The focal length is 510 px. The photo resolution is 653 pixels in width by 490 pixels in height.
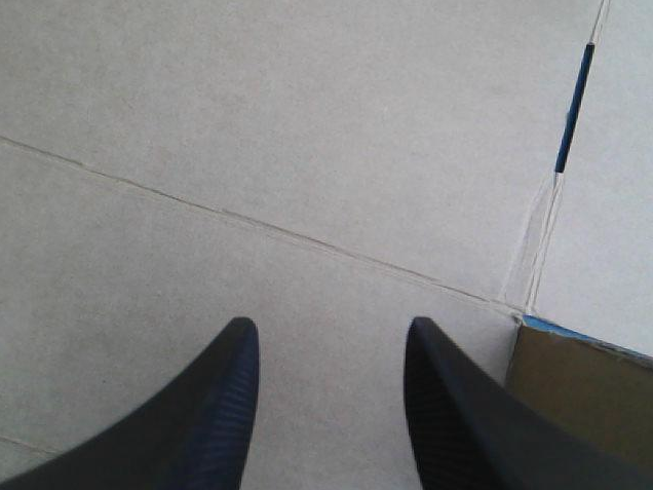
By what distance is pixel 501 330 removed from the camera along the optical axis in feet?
0.668

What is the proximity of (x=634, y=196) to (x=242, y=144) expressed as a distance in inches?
6.46

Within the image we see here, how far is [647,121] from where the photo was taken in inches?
8.59

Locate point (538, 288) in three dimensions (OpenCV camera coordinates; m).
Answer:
(0.085, 0.017, 0.207)

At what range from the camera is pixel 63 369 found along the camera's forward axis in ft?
0.616

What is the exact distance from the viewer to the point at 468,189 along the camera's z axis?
0.684ft

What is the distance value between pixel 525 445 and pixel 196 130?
0.553 ft

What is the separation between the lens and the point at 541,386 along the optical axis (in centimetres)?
18.3

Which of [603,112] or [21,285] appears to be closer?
[21,285]

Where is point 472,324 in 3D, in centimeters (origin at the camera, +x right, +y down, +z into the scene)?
(5.8, 3.1, 20.3)

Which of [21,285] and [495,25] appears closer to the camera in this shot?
[21,285]

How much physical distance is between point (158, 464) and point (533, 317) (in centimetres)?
17.4

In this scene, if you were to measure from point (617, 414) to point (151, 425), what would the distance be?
132 millimetres

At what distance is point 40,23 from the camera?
20.0 cm

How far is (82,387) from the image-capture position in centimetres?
18.8

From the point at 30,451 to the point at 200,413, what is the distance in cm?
14.2

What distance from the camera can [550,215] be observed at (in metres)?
0.210

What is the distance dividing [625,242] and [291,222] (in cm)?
13.8

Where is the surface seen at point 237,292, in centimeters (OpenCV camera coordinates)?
(-3.4, 1.8, 19.6)

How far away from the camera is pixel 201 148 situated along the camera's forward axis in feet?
0.659
